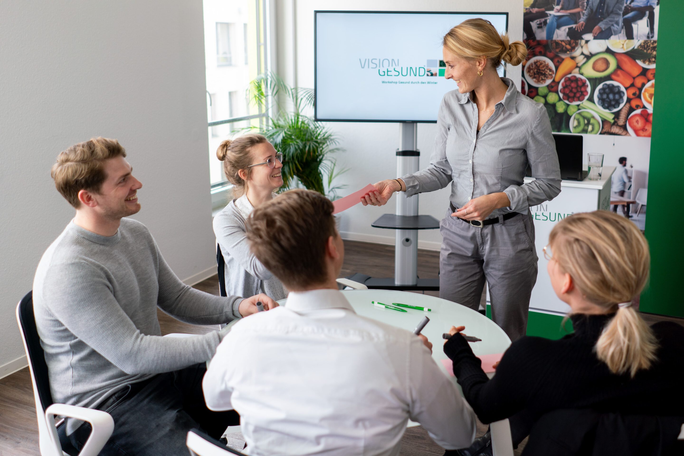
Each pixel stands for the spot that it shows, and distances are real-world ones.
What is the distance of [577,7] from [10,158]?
12.6ft

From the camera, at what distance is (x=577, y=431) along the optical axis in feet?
3.81

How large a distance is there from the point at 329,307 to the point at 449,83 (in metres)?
3.04

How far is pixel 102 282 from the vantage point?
1.61 metres

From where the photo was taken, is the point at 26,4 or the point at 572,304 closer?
the point at 572,304

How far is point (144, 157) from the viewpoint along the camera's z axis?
12.5ft

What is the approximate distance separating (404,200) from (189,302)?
2309 mm

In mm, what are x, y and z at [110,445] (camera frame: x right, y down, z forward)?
(-623, 585, 1570)

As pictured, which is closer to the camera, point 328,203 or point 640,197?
point 328,203

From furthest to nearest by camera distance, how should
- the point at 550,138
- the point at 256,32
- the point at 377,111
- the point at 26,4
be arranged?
the point at 256,32, the point at 377,111, the point at 26,4, the point at 550,138

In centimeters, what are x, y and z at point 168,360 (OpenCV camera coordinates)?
(-48, 37, 162)

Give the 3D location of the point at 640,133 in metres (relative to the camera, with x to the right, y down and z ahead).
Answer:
(2.19, -0.70, 4.27)

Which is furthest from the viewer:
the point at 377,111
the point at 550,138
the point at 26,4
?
the point at 377,111

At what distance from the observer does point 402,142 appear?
158 inches

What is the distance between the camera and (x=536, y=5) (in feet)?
14.4

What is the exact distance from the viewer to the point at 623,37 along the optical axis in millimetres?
4164

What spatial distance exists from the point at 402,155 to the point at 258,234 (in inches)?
114

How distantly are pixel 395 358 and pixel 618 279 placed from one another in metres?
0.48

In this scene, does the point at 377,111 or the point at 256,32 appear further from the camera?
the point at 256,32

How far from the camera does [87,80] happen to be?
335cm

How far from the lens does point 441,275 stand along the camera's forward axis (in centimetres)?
248

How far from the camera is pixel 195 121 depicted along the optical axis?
168 inches

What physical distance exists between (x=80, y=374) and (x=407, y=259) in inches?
106
